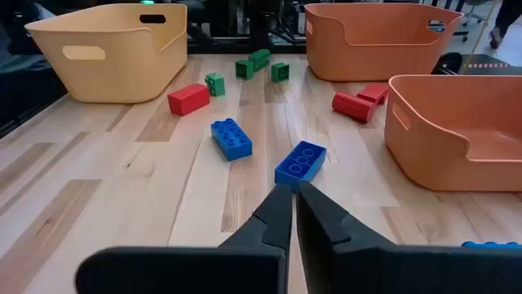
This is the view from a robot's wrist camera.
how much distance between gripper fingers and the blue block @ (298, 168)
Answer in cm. 17.1 cm
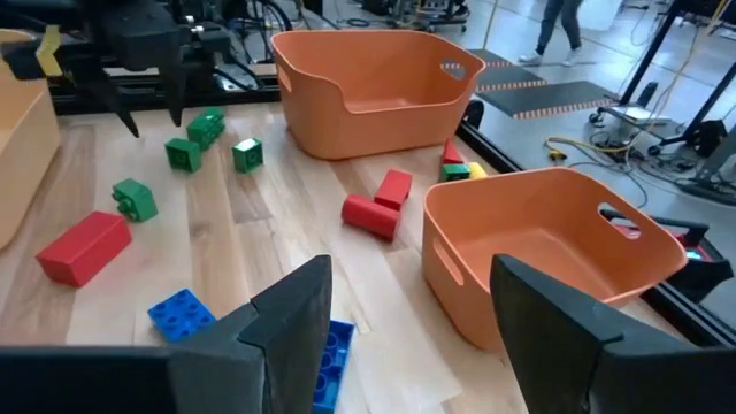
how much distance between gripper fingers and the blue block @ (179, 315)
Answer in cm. 23.6 cm
